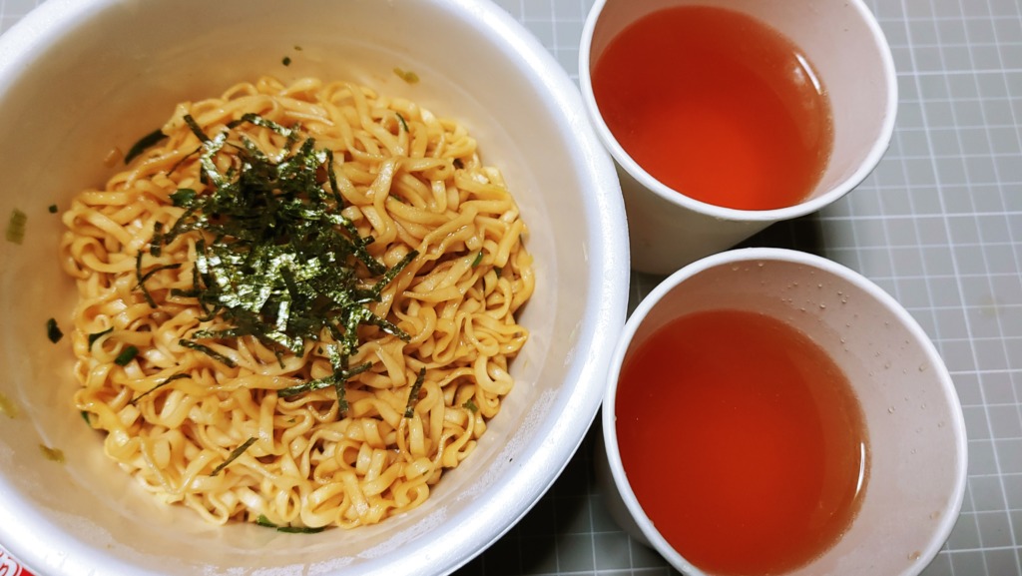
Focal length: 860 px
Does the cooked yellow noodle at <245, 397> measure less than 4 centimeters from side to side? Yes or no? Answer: No
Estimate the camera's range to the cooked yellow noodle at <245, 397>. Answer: Maybe 19.3 centimeters.
